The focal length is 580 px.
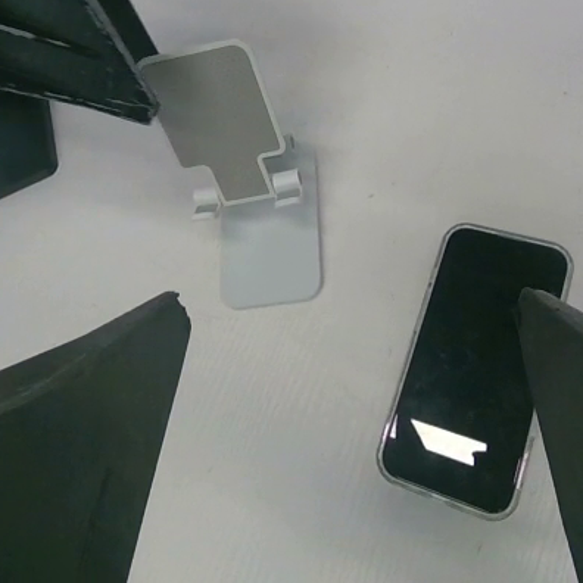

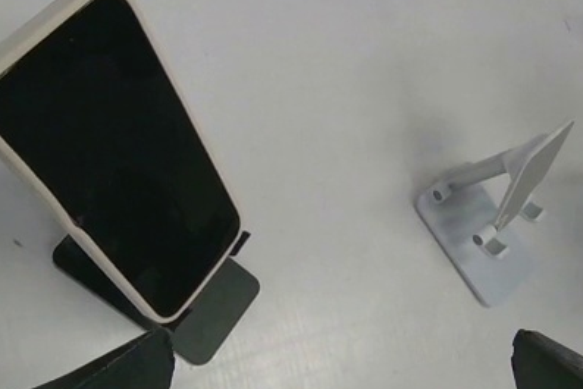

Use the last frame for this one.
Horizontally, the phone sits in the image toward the left.
